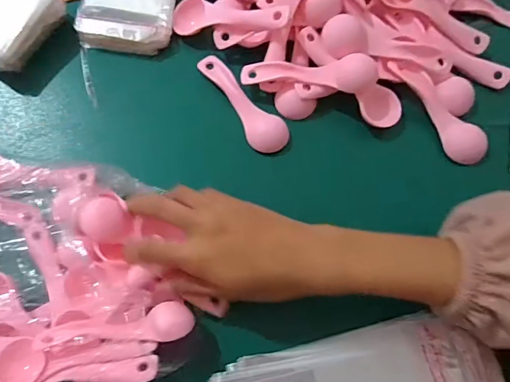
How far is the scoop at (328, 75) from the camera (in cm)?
35.8
